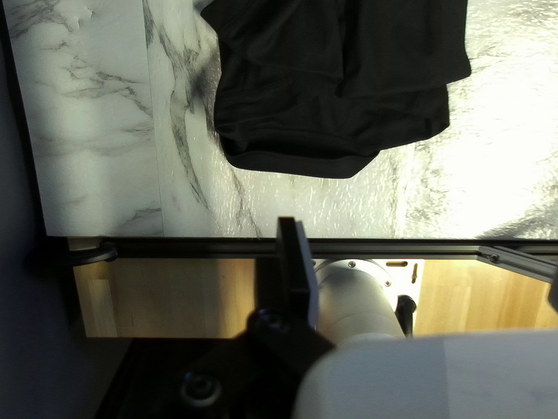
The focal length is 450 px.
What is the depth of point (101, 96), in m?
0.53
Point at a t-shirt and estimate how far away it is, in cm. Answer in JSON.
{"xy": [341, 67], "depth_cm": 48.0}
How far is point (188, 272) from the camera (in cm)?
62.4
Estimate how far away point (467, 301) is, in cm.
61.3
